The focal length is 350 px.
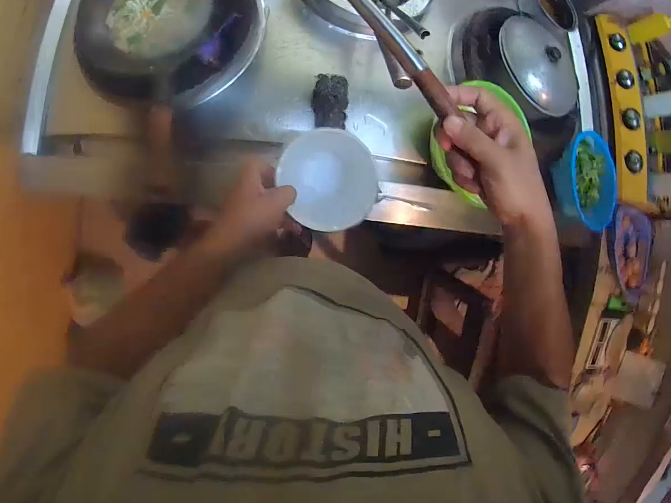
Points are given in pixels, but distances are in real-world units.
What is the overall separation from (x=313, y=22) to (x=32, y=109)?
626 millimetres

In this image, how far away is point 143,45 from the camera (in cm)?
48.7

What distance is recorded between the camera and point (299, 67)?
2.007 ft

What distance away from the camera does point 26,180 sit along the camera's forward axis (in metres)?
0.671

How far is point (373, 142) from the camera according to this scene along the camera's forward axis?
2.209 ft

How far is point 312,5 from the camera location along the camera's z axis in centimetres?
59.8

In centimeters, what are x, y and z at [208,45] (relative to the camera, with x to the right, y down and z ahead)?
(-20.7, -36.4, 50.3)

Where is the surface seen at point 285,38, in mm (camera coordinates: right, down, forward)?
(-81, -427, 602)

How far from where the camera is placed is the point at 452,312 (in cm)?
89.0

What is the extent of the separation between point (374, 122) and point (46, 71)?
70.7 centimetres

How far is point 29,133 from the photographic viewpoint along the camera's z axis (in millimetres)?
476

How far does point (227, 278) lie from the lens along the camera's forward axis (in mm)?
354

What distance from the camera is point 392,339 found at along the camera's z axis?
298mm

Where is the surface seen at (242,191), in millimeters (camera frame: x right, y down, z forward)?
(-100, -66, 364)
